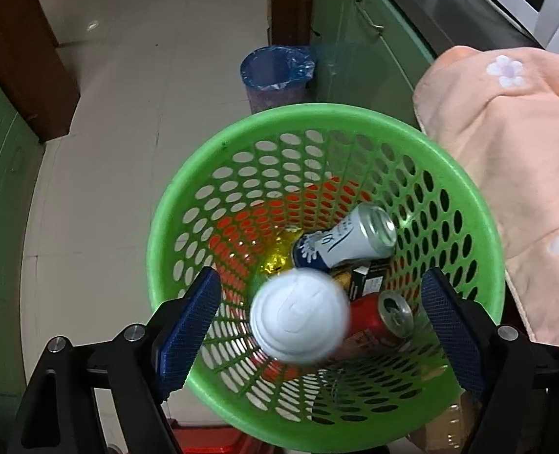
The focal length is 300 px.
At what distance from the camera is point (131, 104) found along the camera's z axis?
120.1 centimetres

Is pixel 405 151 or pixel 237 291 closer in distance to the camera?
pixel 405 151

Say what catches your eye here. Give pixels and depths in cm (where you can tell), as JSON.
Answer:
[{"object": "green perforated plastic basket", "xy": [242, 149], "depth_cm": 24.6}, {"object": "white lidded cup", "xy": [299, 323]}]

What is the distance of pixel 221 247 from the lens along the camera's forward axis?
0.305 m

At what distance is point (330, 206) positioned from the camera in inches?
14.20

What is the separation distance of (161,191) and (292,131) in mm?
895

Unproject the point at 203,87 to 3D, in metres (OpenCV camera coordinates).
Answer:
(-0.359, -0.607, 1.214)

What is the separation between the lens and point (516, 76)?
0.197 m

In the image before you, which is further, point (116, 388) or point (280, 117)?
point (280, 117)

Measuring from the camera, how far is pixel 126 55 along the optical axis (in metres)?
1.358

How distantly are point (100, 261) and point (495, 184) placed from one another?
1.118m

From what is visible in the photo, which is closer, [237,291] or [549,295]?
[549,295]

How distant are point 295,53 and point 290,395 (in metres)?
1.034

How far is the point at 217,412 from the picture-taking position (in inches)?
6.28

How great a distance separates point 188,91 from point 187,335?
1.345m

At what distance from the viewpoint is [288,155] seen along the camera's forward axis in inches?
11.26

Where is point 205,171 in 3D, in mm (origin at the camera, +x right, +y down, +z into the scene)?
(-59, -42, 232)

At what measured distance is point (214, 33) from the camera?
1.380 metres
